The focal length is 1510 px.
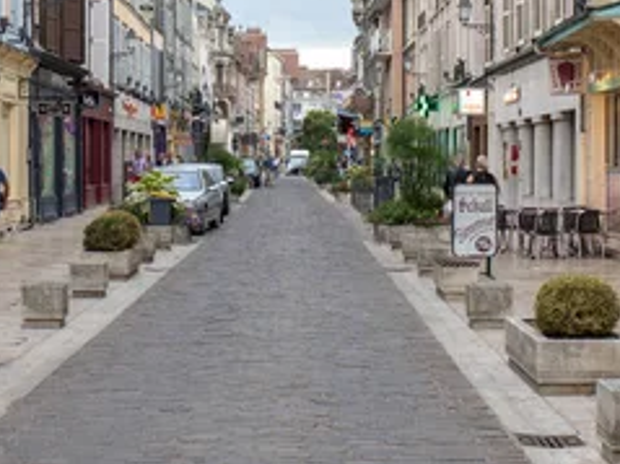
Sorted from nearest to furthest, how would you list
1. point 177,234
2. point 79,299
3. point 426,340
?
point 426,340 → point 79,299 → point 177,234

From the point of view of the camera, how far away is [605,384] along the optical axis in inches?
324

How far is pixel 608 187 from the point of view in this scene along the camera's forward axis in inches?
994

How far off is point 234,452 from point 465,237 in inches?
396

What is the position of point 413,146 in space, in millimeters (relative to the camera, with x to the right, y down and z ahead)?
(1855, -1533, 27007)

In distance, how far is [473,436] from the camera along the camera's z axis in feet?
29.0

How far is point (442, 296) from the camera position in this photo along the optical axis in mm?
17708

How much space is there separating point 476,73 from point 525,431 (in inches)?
1368

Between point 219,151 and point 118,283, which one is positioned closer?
point 118,283

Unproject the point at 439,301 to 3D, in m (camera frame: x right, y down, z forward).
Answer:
(1.49, 0.80, 17.33)

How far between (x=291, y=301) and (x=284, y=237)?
14.9 m

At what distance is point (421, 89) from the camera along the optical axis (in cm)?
5771

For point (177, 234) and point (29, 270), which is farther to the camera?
point (177, 234)

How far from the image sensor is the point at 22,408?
987 cm

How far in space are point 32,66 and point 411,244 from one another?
47.4 feet

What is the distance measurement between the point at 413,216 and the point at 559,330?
50.2 ft

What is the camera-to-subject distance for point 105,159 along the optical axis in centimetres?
5006

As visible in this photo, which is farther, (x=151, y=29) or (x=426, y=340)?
(x=151, y=29)

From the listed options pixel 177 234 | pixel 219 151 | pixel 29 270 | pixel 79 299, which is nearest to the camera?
pixel 79 299

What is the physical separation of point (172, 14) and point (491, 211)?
2285 inches

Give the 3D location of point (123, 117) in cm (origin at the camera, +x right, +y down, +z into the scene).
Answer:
(-675, -412, 5427)

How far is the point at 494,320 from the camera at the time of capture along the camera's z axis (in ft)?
47.6

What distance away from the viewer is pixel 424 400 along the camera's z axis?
10.2 m
